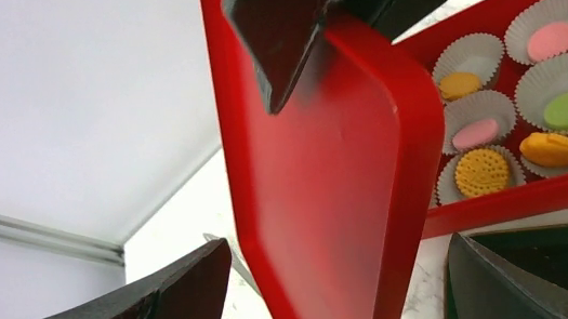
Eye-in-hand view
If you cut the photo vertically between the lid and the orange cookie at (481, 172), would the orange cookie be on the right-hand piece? Yes
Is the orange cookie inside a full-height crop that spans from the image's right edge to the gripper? Yes
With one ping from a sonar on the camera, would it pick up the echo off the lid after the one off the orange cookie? No
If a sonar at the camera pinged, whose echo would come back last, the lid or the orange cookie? The orange cookie
